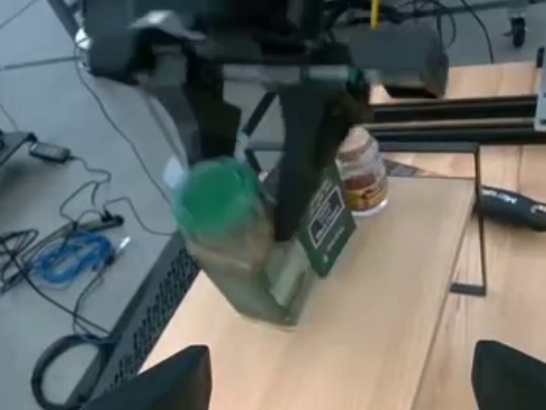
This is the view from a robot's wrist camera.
Prompt: Work out how much the end effector should move sideways and vertically to point at the small brownish jar seen at [363, 171].
Response: right 3.4 centimeters; up 0.2 centimeters

Prompt: Moving forward 38 centimeters along where it's aimed, does the hand stay short of the small brownish jar seen at [363, 171]?
Response: no

